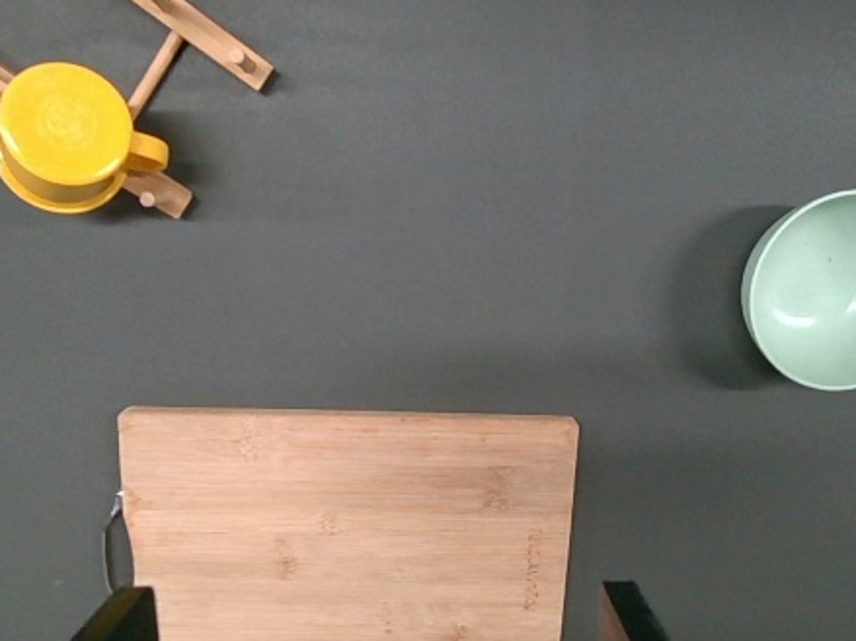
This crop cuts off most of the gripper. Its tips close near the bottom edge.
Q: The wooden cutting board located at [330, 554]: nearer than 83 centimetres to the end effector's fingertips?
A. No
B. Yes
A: B
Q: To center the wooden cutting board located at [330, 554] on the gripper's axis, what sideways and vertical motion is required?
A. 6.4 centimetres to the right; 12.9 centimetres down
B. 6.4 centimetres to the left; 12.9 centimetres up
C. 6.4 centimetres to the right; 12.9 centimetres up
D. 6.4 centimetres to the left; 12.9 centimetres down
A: D
